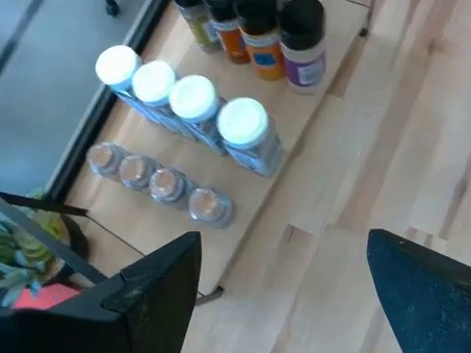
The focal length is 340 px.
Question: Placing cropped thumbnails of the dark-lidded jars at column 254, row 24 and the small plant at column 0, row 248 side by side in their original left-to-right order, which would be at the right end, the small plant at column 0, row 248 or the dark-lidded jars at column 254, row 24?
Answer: the dark-lidded jars

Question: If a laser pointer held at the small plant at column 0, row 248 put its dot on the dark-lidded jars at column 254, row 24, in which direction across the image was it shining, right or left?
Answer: right

